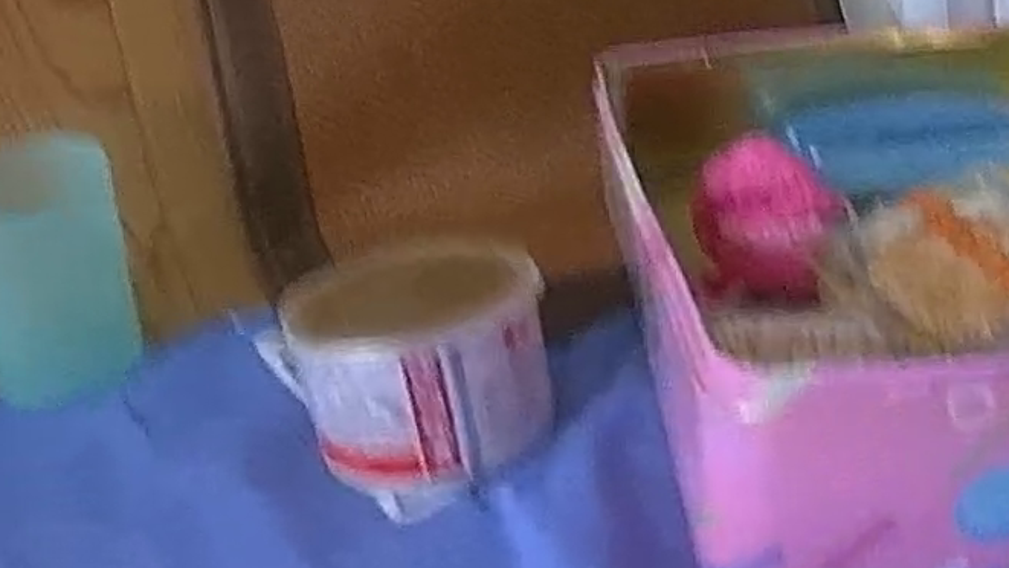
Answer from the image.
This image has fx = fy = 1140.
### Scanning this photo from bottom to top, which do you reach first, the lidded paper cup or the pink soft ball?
The lidded paper cup

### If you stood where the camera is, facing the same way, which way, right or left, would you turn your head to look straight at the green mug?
Left

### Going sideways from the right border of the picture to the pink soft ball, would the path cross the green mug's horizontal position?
No

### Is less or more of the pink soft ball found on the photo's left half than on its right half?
Less

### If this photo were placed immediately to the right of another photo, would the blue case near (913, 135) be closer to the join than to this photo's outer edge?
No

